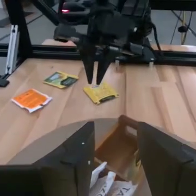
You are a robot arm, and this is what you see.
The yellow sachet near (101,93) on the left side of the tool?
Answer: yes
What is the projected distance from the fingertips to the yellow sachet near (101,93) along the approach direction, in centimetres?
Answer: Roughly 31.4 centimetres ahead of the tips.
